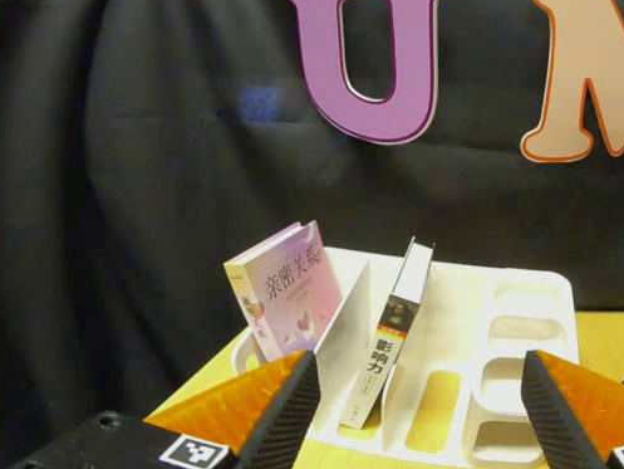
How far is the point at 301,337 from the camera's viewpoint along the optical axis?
0.47 metres

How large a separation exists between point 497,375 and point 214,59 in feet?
2.25

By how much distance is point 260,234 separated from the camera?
781 mm

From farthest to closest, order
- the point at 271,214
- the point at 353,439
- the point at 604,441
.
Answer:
the point at 271,214 > the point at 353,439 > the point at 604,441

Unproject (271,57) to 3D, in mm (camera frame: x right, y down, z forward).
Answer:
(-83, -326, 613)

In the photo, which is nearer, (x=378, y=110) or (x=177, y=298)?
(x=378, y=110)

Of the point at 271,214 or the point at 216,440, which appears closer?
the point at 216,440

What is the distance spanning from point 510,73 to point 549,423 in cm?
53.5

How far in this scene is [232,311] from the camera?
82.2 cm

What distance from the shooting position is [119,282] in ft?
2.42

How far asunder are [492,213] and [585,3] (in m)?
0.41

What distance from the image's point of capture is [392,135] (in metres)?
0.59

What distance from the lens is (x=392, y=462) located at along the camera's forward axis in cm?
38.2

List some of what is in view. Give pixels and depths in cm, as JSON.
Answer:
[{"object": "thin dark-spined book", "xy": [391, 336], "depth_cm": 35.5}, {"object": "white bookshelf", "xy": [458, 361], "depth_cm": 53.7}, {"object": "pink book", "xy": [283, 306], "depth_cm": 45.0}]

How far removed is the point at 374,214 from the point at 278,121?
0.25 meters

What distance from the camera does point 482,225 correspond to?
616 millimetres

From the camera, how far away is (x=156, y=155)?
0.69 m

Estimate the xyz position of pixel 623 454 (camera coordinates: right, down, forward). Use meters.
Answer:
(0.062, 0.061, 0.057)
